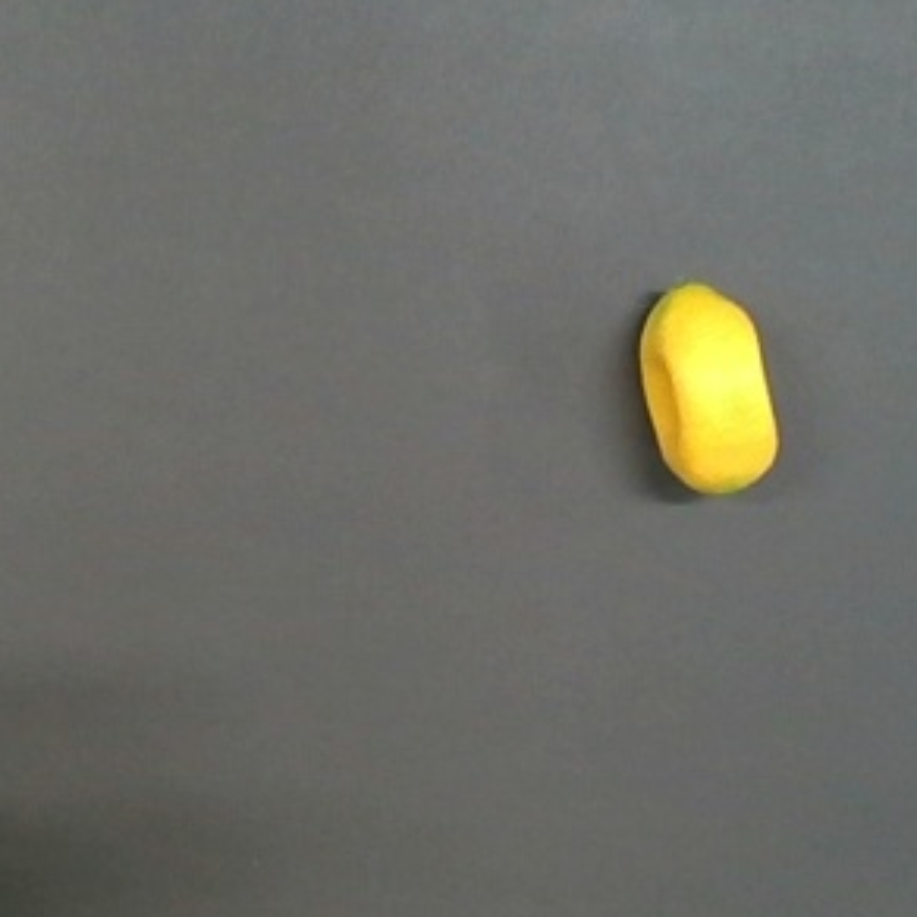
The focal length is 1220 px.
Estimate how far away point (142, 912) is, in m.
0.592
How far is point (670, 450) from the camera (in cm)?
49.0
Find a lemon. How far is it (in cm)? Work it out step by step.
Location: (698, 340)
Edges: (684, 284), (727, 490)
Size in the image = √((727 - 684)² + (490 - 284)²) = 210 px
Real size ≈ 8.4 cm
Depth = focal length × real size / size in the image = 1220 × 8.4 / 210 = 48.8 cm
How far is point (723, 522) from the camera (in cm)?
52.9
